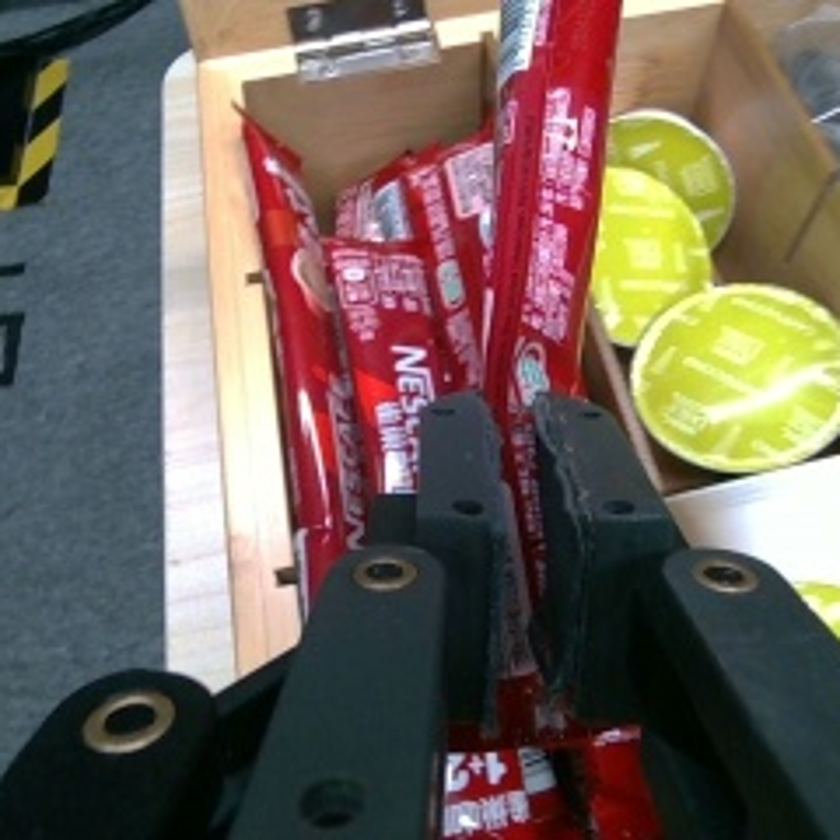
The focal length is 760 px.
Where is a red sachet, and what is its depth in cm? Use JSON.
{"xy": [327, 505], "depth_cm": 14.2}
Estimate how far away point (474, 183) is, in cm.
18.9
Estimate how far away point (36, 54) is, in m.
1.290
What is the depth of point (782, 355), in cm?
18.6
